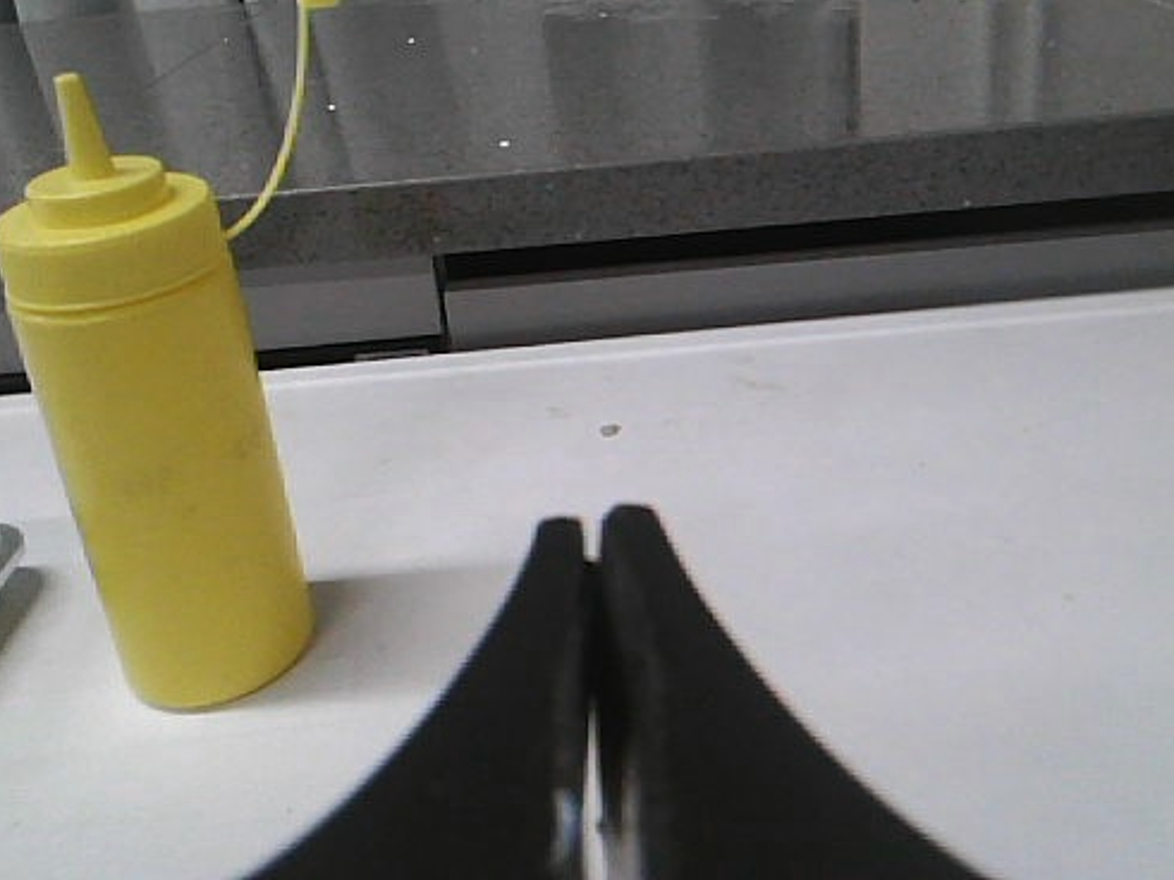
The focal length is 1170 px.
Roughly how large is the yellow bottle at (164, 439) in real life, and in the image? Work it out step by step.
Physical span ≈ 20.2 cm
Endpoints: (59, 78), (239, 694)
Apparent span = √((239 − 59)² + (694 − 78)²) = 642 px
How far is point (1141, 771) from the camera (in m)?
0.329
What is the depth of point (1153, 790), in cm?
32.3
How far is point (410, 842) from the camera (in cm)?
6.3
